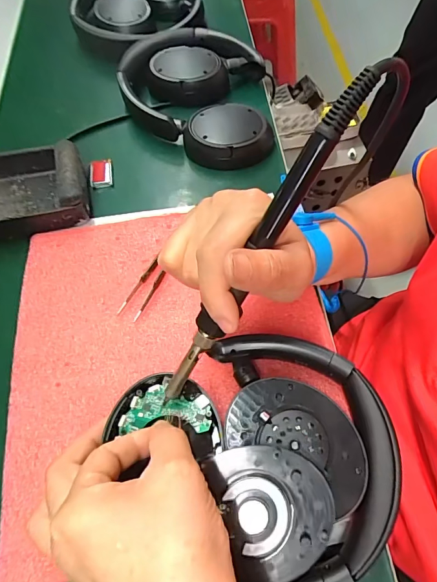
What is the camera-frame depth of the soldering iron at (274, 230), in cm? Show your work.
Edge pixels: (404, 63), (164, 394)
Actual size across the view ≈ 21.5 cm
Size in the image = √((404 − 164)² + (394 − 63)²) = 409 px
Focal length ≈ 380 px
Depth = focal length × actual size ÷ size in the image = 380 × 21.5 ÷ 409 = 20.0 cm
